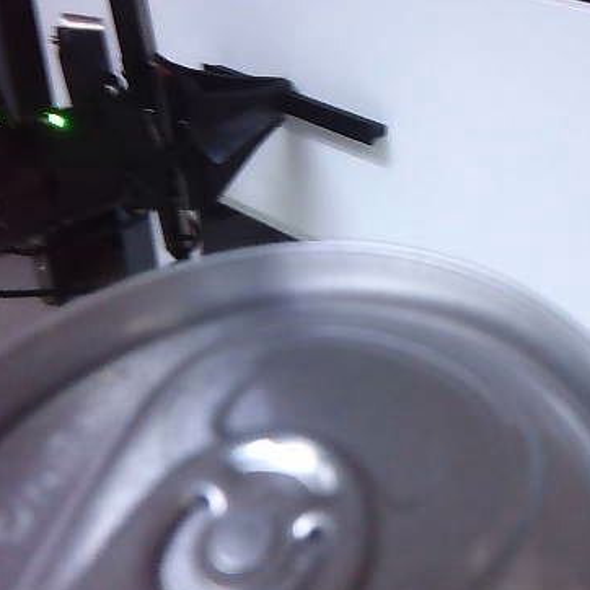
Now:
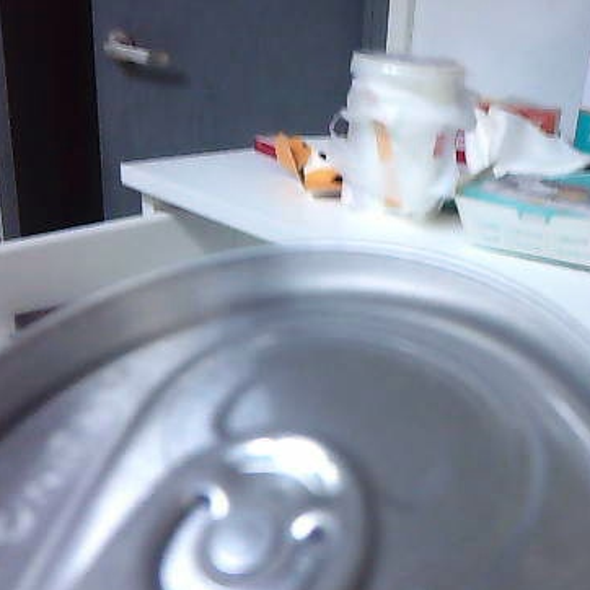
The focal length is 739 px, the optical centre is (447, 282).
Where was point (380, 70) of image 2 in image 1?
out of view
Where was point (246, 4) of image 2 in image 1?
out of view
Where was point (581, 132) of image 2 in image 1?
out of view
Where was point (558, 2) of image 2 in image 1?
out of view
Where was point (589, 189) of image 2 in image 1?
out of view
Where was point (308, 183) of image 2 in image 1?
out of view
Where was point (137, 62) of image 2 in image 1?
out of view
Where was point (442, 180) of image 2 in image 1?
out of view
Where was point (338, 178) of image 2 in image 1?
out of view
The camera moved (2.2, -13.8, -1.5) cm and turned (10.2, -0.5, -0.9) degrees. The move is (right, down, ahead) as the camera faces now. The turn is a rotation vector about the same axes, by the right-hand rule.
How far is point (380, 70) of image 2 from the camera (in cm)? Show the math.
Match in image 1: out of view, so can't triangulate
Depth by eye ≈ 55.8 cm
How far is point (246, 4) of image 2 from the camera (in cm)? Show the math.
Match in image 1: out of view, so can't triangulate
Depth by eye ≈ 133.7 cm
